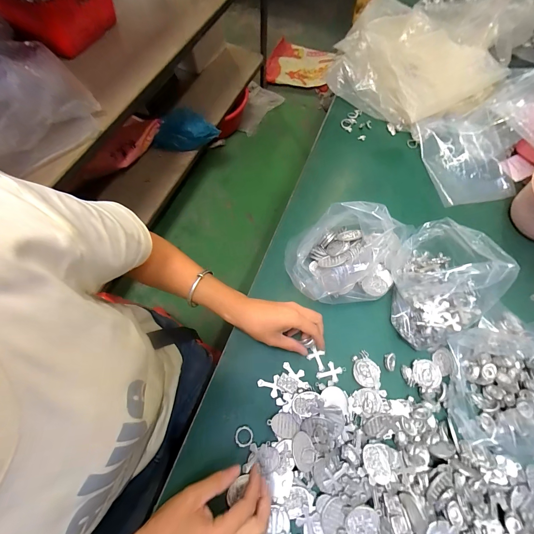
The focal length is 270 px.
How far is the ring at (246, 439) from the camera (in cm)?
35.9
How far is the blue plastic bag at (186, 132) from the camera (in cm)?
116.7
